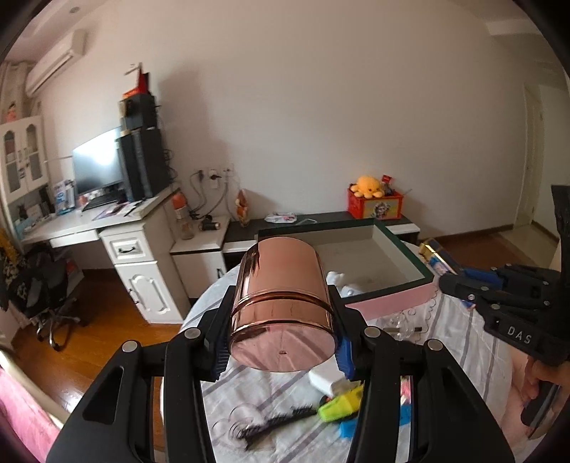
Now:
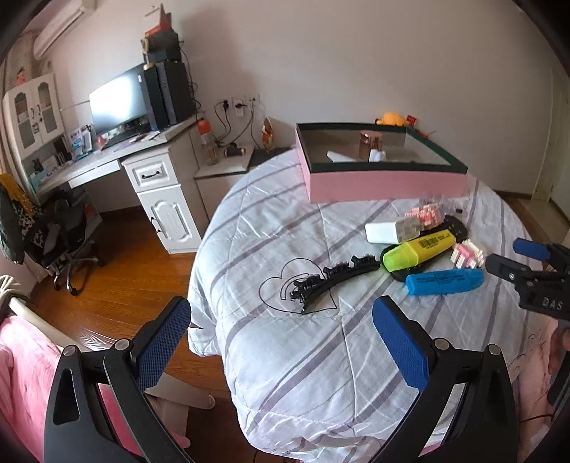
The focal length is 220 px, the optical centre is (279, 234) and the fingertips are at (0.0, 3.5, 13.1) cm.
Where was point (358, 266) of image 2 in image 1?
[296, 415]
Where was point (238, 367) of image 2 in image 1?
out of view
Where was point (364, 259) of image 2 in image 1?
[302, 410]
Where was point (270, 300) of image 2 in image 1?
[221, 438]
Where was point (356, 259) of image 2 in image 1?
[294, 410]
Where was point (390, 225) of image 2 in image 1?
[327, 384]
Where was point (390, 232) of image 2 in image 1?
[327, 388]
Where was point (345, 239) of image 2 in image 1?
[289, 383]
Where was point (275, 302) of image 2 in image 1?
[224, 440]
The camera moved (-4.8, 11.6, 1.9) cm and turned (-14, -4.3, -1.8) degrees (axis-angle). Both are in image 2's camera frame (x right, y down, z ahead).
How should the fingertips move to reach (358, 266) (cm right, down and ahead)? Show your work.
Match in image 1: (296, 415)
Lens distortion: too large to triangulate
Depth ~ 19.4 cm
Right of the camera ~ 7.4 cm
Down from the camera ~ 3.0 cm
From the fingertips = (right, down, depth) - fingertips = (7.4, 3.0, 19.4) - (0.0, 3.5, 13.1) = (7.4, -0.5, 6.3) cm
Between the fingers? no
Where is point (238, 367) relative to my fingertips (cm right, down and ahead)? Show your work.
Match in image 1: out of view, so can't triangulate
Depth ~ 16.0 cm
Right of the camera ~ -3.5 cm
Down from the camera ~ 11.3 cm
From the fingertips = (right, down, depth) - fingertips = (-3.5, 11.3, 16.0) - (0.0, 3.5, 13.1) = (-3.5, 7.8, 2.9) cm
Between the fingers? no
